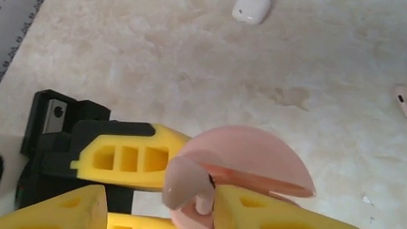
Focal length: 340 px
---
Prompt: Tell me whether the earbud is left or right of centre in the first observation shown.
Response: right

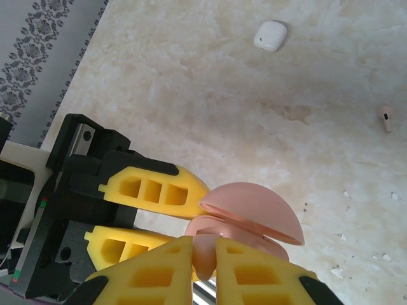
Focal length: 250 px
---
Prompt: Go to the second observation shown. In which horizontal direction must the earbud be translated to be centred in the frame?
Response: left

